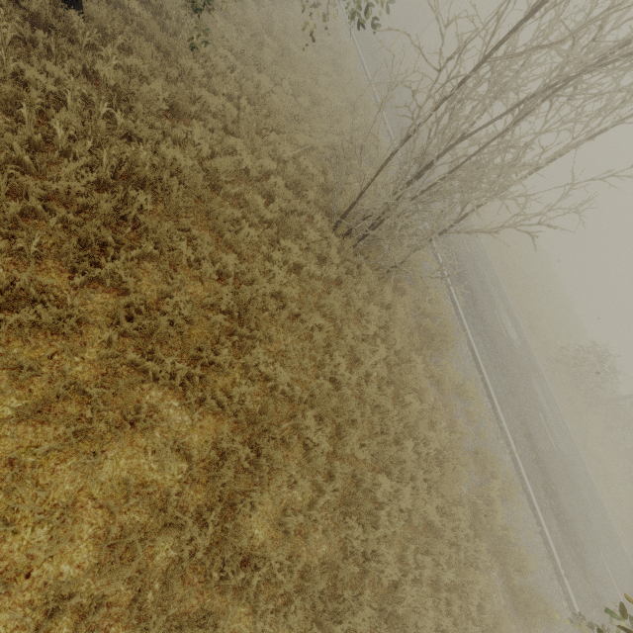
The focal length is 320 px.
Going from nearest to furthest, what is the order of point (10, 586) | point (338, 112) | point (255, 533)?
point (10, 586) → point (255, 533) → point (338, 112)

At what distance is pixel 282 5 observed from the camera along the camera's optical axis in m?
14.4

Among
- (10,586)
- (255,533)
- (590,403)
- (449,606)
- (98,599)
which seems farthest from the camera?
(590,403)

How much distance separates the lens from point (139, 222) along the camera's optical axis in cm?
598

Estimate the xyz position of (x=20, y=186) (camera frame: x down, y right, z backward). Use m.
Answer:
(-1.99, -4.53, -4.84)

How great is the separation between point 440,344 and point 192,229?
7.81 metres

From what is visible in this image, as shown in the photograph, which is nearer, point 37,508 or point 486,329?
point 37,508

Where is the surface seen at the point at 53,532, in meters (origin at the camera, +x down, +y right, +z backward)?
(2.54, -3.09, -3.72)

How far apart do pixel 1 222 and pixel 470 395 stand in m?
11.8

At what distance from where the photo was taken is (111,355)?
188 inches

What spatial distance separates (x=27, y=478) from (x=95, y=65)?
294 inches

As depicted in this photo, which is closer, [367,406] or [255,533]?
[255,533]

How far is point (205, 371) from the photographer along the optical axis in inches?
224

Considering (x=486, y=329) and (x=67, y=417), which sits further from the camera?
(x=486, y=329)

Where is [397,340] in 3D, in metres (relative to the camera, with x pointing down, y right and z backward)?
(0.68, 2.26, -8.88)

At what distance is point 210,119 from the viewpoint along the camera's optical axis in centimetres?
830

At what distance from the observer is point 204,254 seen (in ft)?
20.6

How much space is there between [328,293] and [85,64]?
7.18 m

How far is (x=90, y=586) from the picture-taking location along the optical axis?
147 inches

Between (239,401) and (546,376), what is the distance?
1840 centimetres

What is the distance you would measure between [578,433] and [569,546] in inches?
319

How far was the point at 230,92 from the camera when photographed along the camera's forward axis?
372 inches
